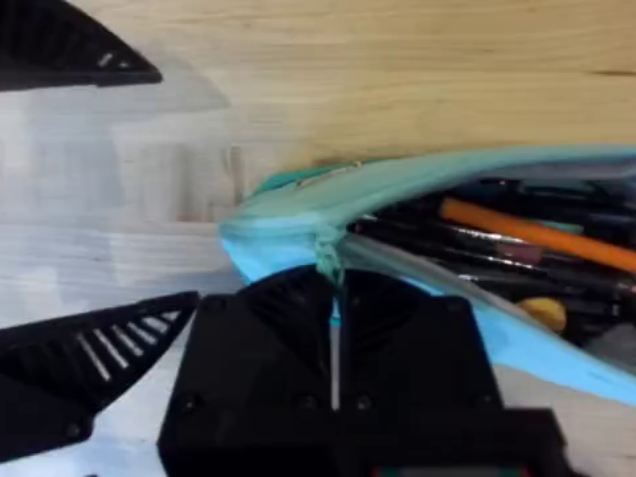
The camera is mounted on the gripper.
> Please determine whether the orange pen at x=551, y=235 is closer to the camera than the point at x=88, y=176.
Yes.
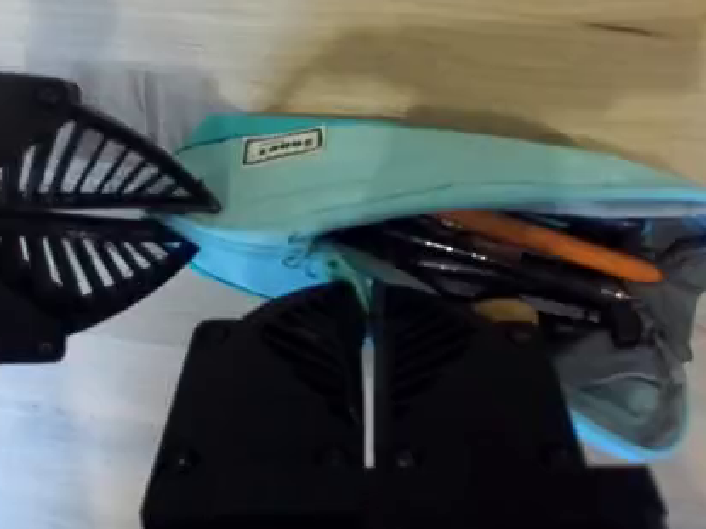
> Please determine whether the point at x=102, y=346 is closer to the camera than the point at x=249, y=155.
No.
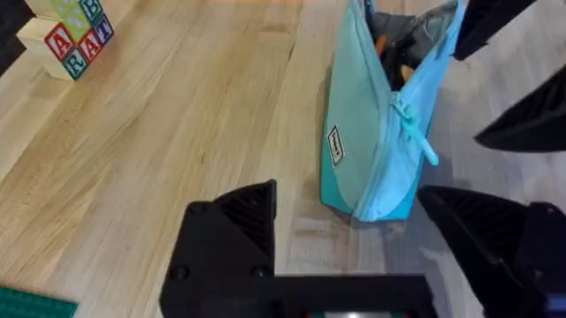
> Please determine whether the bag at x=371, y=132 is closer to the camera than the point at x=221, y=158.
Yes.
